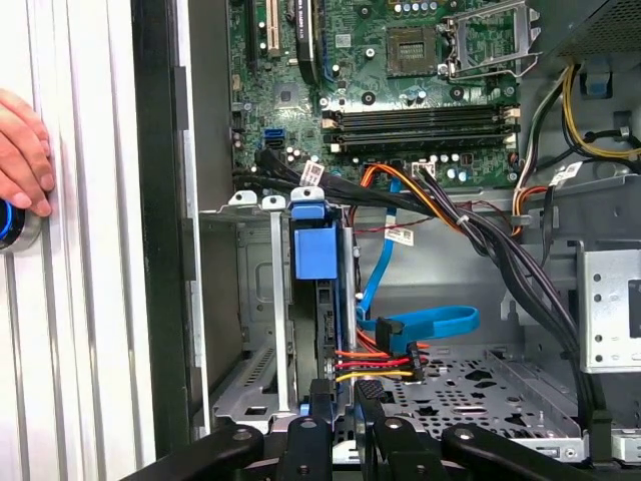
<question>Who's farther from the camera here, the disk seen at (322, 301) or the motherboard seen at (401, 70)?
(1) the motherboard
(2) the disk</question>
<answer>(1)</answer>
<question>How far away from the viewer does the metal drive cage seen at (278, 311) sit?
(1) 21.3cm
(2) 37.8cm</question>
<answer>(1)</answer>
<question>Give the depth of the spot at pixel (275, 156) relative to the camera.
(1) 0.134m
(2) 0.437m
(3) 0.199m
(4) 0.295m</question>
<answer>(4)</answer>
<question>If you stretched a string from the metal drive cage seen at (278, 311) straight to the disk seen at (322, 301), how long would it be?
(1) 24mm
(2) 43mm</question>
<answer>(1)</answer>
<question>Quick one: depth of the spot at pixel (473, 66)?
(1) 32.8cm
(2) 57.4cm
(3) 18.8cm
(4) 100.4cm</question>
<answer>(1)</answer>
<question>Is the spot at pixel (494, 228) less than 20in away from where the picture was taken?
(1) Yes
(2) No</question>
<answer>(1)</answer>
